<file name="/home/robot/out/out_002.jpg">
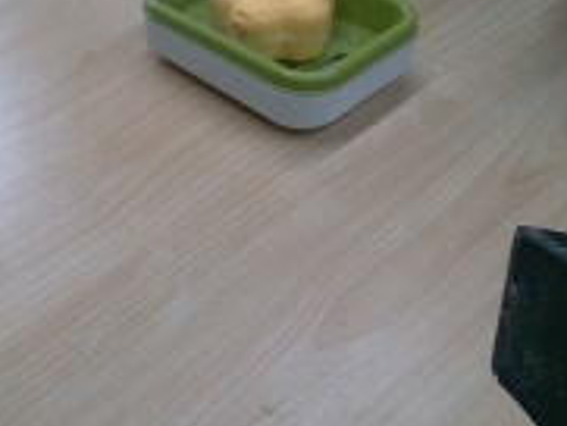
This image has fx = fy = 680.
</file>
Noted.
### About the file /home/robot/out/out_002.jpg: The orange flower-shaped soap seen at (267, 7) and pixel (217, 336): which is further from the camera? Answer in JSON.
{"estimate": "orange flower-shaped soap seen at (267, 7)"}

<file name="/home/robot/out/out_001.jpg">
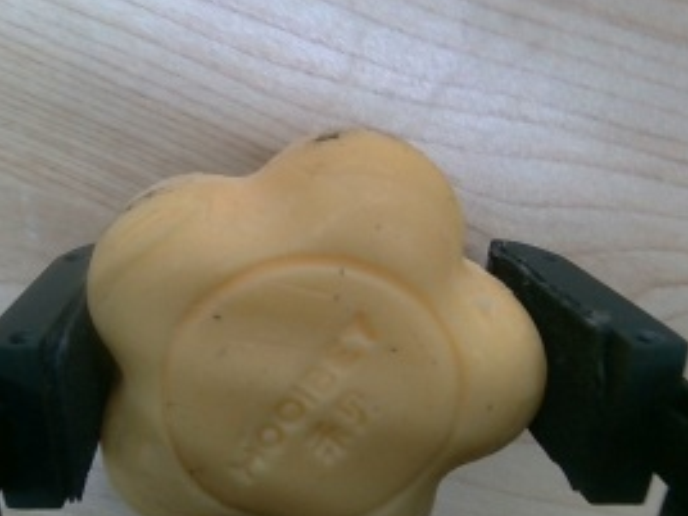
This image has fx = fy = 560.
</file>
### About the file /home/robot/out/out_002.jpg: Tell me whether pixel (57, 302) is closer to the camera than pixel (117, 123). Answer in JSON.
{"estimate": true}

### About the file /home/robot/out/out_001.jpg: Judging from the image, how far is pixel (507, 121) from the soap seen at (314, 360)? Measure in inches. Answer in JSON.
{"estimate_in": 2.8}

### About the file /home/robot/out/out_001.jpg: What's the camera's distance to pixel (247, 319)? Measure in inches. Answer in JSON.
{"estimate_in": 2.5}

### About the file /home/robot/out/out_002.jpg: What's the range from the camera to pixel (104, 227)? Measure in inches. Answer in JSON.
{"estimate_in": 12.0}

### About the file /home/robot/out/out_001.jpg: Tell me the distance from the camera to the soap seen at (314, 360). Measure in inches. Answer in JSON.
{"estimate_in": 2.5}

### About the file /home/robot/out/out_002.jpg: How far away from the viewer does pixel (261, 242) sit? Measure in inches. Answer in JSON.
{"estimate_in": 11.9}

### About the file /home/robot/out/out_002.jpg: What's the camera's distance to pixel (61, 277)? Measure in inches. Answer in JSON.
{"estimate_in": 11.1}

